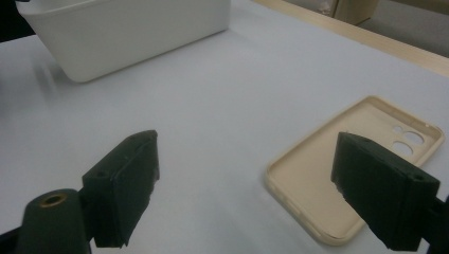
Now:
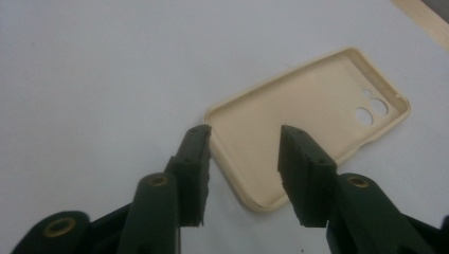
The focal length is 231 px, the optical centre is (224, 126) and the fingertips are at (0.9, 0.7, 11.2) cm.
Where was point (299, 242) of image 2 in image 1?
out of view
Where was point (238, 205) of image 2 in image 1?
[314, 242]
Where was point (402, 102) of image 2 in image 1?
[434, 129]
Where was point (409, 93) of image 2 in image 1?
[436, 121]
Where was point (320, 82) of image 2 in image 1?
[352, 127]
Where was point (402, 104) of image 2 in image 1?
[434, 131]
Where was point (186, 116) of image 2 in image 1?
[247, 179]
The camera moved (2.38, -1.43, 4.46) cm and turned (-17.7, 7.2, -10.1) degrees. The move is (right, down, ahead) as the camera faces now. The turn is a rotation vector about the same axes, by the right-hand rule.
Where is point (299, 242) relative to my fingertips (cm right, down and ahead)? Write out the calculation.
Same point in image 1: out of view, so can't triangulate
Depth by eye ≈ 14.6 cm
Right of the camera = (x − centre x) × depth ÷ focal length = (299 − 224) × 14.6 ÷ 231 = 4.7 cm
Down from the camera = (y − centre y) × depth ÷ focal length = (242 − 126) × 14.6 ÷ 231 = 7.3 cm
Offset = (right, down, depth) − fingertips = (4.7, 7.3, 14.6) − (0.9, 0.7, 11.2) = (3.8, 6.6, 3.4) cm
Is that point where the fingertips would close? no
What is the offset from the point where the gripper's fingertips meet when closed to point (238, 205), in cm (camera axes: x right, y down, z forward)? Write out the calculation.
Same point in image 1: (314, 242)
Lens distortion: small
With the camera's turn undone = (314, 242) rotated by (17.7, -7.2, 10.1) degrees = (262, 170)
Parallax in y = 170 − 205 = -35 px
Pixels from centre = 170 − 126 = 44 px
Depth = (focal length × move down − pixels from centre × move ahead) ÷ parallax = (231 × (-1.43) − 44 × 4.46) ÷ (-35) = (-330.33 − 196.24) ÷ (-35) = -526.57 ÷ (-35) = 15.0 cm
Right of the camera = (x − centre x) × depth ÷ focal length = (238 − 224) × 15.0 ÷ 231 = 0.9 cm
Down from the camera = (y − centre y) × depth ÷ focal length = (205 − 126) × 15.0 ÷ 231 = 5.1 cm
Offset = (right, down, depth) − fingertips = (0.9, 5.1, 15.0) − (0.9, 0.7, 11.2) = (0.0, 4.4, 3.8) cm
Is that point where the fingertips would close? no
